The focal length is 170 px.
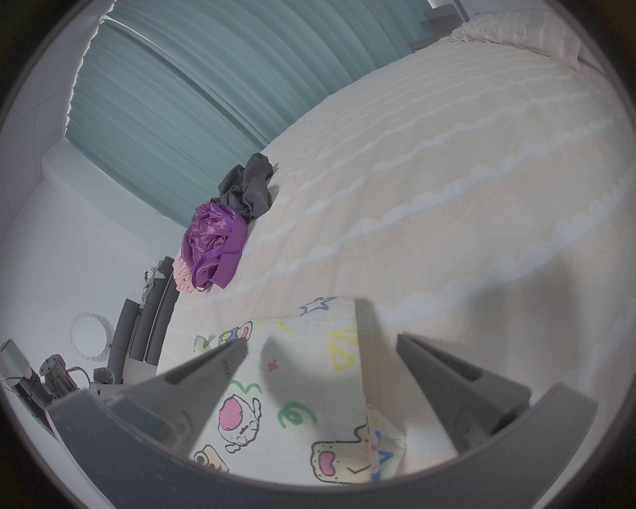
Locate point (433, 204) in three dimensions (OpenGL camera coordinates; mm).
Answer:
(92, 39, -117)

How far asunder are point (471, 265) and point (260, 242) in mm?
273

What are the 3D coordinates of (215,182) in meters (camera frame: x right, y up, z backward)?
(-1.020, 0.732, -1.498)

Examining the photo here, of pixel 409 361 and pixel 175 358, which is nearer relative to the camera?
pixel 409 361

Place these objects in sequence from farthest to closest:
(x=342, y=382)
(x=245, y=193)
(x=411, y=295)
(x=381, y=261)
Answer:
(x=245, y=193) → (x=381, y=261) → (x=411, y=295) → (x=342, y=382)

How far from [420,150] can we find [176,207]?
7.915 feet

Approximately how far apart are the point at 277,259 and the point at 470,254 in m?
0.199

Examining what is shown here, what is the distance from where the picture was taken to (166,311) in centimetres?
147.1

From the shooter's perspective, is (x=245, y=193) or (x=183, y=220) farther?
(x=183, y=220)

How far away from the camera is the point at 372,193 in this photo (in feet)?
0.551

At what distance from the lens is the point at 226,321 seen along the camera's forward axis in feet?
0.758

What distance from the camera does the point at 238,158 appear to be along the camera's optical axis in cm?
134.1

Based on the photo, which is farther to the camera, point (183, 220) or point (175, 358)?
point (183, 220)

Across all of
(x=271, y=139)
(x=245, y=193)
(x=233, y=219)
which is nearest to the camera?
(x=233, y=219)

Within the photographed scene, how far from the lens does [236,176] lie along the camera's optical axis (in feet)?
1.370

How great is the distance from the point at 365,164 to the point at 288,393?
0.238 meters

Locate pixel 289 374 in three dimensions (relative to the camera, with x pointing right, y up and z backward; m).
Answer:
(-0.014, -0.060, -0.075)

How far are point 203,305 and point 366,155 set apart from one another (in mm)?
422

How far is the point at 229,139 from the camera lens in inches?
46.66

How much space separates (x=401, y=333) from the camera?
0.090m

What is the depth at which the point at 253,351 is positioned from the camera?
97 millimetres

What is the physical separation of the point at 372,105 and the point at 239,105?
1261 millimetres

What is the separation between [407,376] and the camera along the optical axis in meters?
0.077
